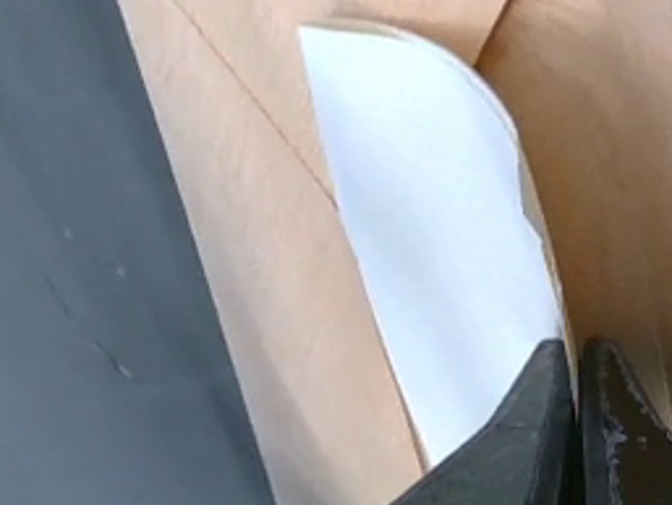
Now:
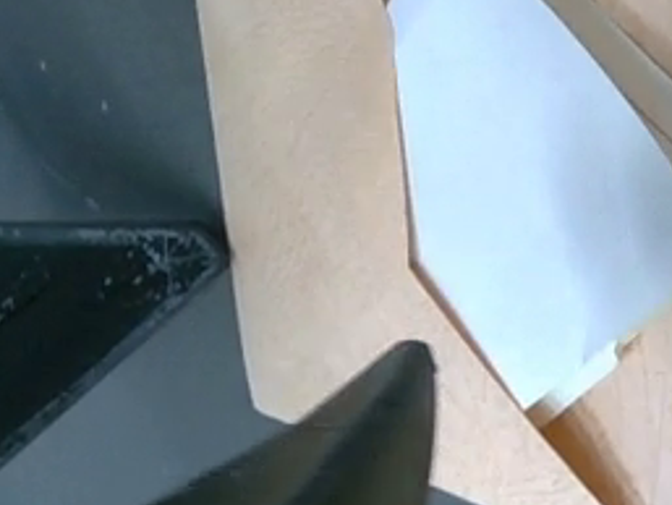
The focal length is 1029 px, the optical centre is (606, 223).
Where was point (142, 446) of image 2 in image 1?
out of view
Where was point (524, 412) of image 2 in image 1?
out of view
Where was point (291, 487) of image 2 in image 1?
on the gripper
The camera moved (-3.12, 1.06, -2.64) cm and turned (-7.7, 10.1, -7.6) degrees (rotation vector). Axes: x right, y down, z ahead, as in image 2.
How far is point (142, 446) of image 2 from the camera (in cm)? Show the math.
Same point in image 1: out of view, so can't triangulate
Depth ~ 29.0 cm
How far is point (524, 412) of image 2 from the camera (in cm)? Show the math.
Same point in image 1: out of view, so can't triangulate
Depth ~ 21.1 cm
